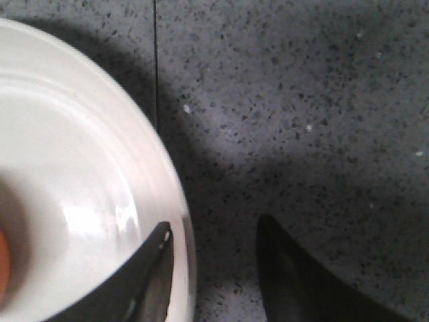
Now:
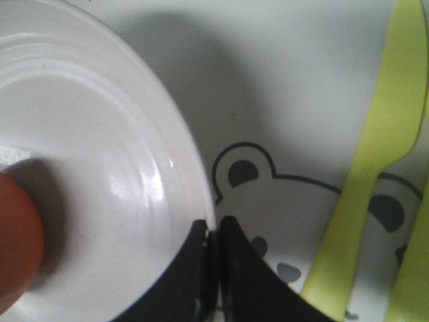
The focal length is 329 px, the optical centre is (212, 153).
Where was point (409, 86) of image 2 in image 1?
out of view
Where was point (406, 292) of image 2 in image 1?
out of view
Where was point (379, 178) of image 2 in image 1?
out of view
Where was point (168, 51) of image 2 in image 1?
out of view
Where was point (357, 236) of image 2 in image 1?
out of view
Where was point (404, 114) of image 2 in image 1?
out of view
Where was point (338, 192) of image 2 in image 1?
out of view
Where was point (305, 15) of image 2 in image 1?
out of view
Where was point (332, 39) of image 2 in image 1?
out of view
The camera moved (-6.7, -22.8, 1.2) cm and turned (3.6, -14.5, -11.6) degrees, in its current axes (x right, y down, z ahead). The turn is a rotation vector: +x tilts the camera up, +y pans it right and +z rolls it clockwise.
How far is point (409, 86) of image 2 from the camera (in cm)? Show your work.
Match in image 1: out of view, so can't triangulate
Depth ≈ 15.3 cm
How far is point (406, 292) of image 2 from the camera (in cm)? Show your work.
Match in image 1: out of view, so can't triangulate
Depth ≈ 14.5 cm
